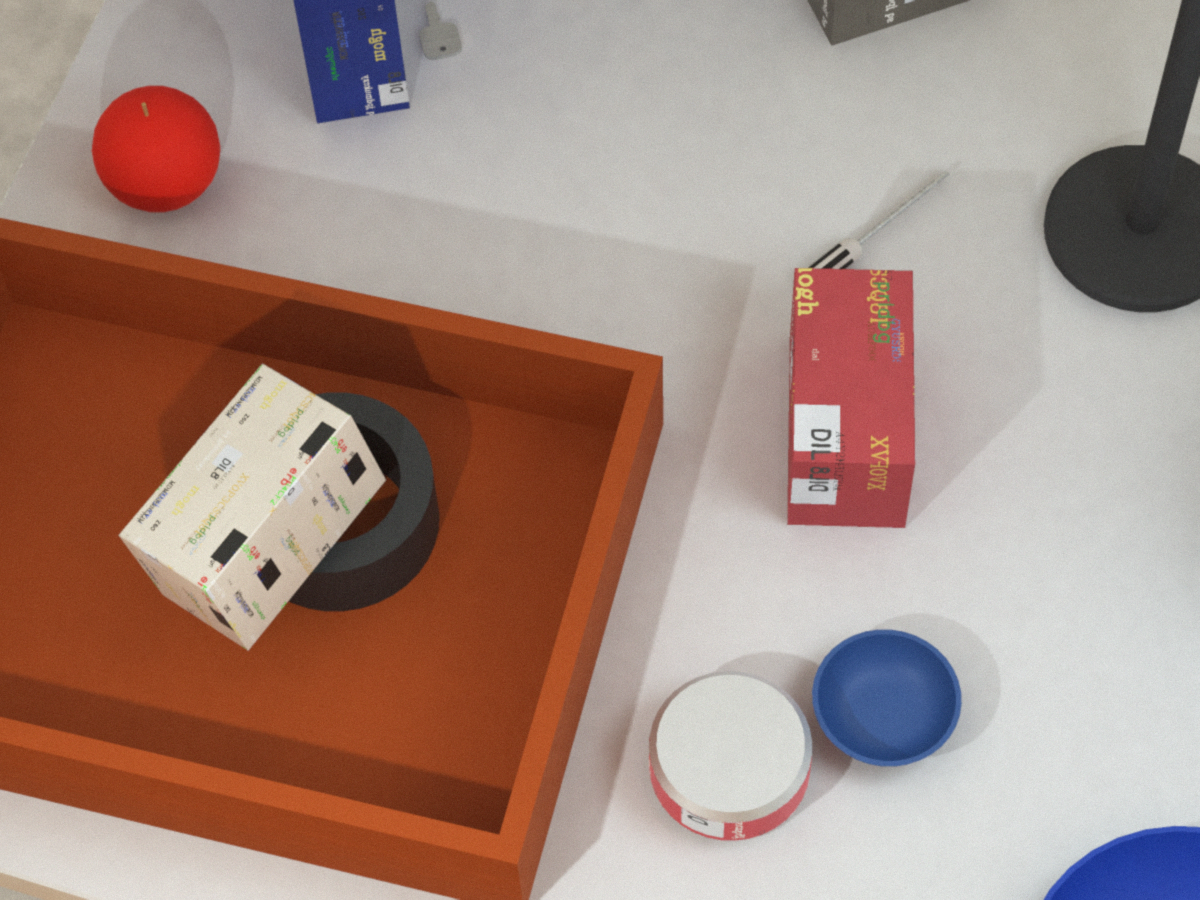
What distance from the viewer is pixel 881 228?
1.628 metres

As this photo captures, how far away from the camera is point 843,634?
1.511 meters

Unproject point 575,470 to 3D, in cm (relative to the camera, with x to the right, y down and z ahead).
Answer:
(-1.4, 1.2, 156.0)

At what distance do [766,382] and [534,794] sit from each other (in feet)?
1.038

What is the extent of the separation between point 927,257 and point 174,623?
48.4 centimetres

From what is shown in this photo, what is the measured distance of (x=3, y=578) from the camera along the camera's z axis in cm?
153.6

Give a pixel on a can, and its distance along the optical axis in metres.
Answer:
(730,755), 1.440 metres

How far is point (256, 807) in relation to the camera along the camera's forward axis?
4.587ft

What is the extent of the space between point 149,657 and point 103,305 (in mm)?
218

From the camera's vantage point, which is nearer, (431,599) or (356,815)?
(356,815)

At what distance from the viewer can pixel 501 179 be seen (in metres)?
1.660

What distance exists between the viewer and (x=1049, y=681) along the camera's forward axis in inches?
58.84

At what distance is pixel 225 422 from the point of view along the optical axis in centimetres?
144.1

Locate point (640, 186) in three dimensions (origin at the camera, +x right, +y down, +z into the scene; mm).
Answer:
(24, -157, 1655)

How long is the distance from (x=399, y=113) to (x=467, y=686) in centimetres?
38.4

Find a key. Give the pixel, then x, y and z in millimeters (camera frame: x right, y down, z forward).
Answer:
[439, 36], at (-99, -254, 1709)

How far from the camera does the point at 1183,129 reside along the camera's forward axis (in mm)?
1528
